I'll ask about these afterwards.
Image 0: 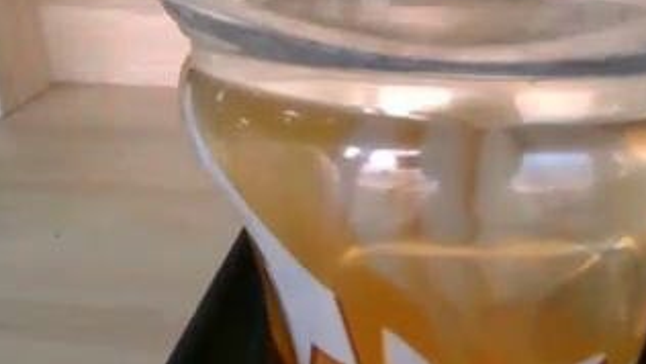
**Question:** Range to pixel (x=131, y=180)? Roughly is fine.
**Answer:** 46 centimetres

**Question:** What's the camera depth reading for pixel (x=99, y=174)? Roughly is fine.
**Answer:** 47 centimetres

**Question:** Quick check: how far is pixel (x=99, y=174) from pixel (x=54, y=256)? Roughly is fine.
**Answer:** 10 centimetres

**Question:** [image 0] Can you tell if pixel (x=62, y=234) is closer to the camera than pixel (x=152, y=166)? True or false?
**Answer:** true

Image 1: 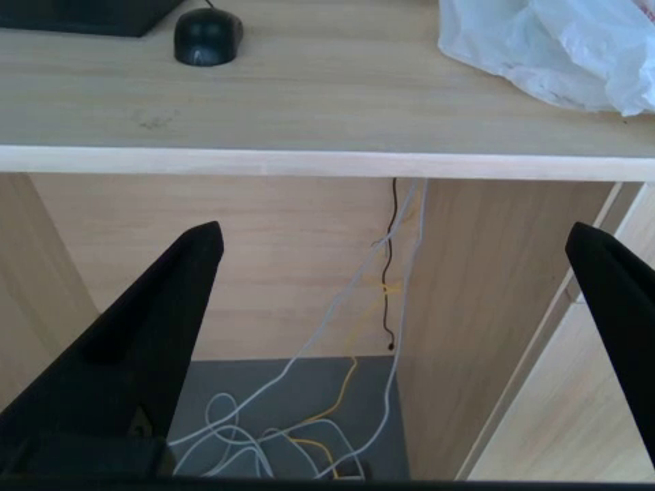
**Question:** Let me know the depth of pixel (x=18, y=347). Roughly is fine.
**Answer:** 83 centimetres

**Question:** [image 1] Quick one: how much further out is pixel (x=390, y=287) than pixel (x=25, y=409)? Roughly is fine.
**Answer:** 98 centimetres

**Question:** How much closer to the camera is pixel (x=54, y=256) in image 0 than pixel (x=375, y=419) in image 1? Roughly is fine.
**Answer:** 74 centimetres

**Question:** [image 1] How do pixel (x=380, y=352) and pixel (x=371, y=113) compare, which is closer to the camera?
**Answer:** pixel (x=371, y=113)

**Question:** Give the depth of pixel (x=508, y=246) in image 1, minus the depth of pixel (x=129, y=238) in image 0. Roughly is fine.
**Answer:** 13 centimetres

